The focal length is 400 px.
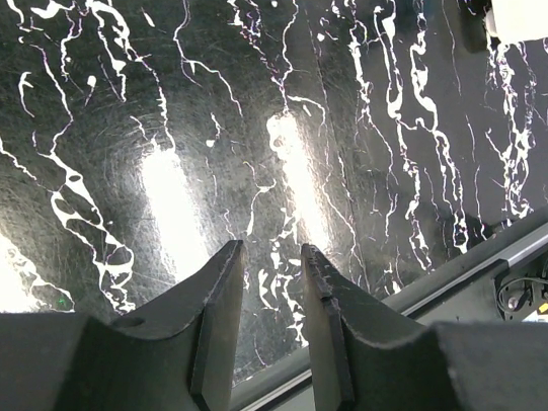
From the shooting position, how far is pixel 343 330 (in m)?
0.07

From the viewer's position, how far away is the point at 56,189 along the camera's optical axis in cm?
25.8

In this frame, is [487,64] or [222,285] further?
[487,64]

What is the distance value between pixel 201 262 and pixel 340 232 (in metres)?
0.13

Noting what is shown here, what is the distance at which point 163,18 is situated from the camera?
0.911ft

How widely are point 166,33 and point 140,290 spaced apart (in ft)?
0.61

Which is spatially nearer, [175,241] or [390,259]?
[175,241]

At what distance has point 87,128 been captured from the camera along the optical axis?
0.26 meters

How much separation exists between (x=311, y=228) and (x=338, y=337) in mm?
289

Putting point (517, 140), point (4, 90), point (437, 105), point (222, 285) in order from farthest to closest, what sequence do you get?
point (517, 140), point (437, 105), point (4, 90), point (222, 285)

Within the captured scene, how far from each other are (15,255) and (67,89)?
112 mm

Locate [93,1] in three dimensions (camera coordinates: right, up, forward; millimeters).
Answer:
(-119, 135, 257)

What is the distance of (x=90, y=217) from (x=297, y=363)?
0.710ft

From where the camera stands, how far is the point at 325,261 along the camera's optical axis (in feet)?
0.37

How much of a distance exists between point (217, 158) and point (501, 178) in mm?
354

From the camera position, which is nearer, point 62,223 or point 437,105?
point 62,223

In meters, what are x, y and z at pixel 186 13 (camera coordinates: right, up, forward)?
(-0.064, 0.140, 0.285)

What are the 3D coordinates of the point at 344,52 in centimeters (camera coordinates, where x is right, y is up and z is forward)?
(6.3, 13.7, 34.9)

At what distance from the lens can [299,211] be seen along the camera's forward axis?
0.34 meters

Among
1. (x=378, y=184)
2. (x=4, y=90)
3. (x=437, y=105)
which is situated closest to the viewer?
(x=4, y=90)

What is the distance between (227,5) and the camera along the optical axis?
0.976 feet

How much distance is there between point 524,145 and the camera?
0.48 m

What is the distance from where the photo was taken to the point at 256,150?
12.56 inches
